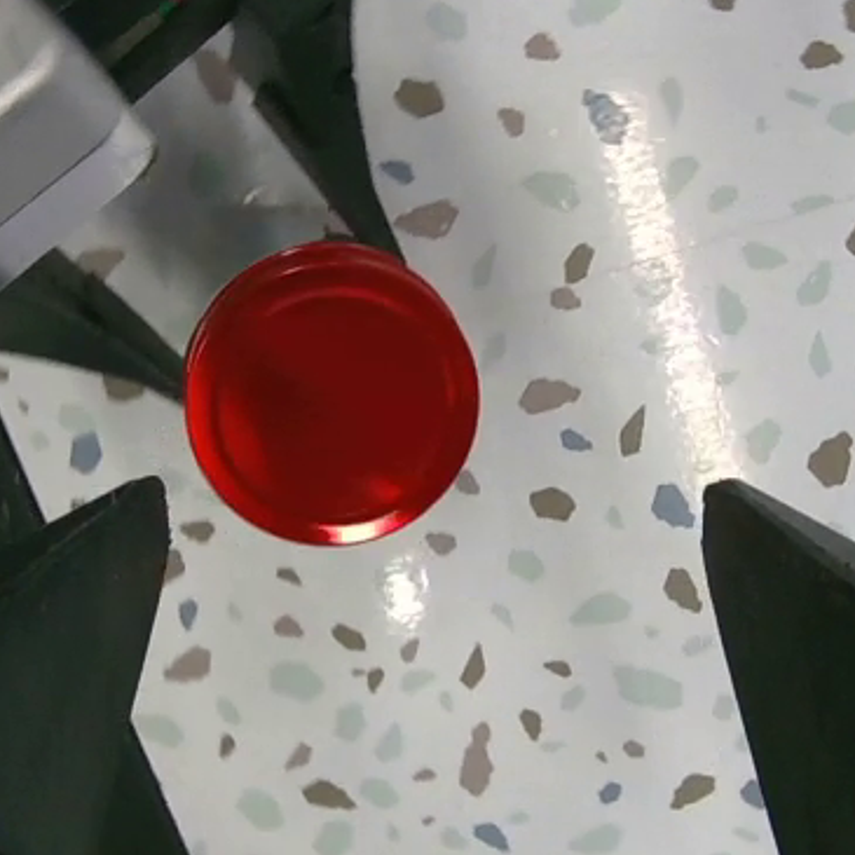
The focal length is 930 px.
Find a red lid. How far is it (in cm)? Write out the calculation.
Location: (331, 361)
Edges: (332, 244), (332, 542)
Size in pixels = 542 - 244 = 298 px
Physical size ≈ 6.3 cm
Distance = focal length × physical size / size in pixels = 930 × 6.3 / 298 = 19.7 cm
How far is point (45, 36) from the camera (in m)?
0.110
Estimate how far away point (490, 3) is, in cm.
29.1
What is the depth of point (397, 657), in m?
0.342
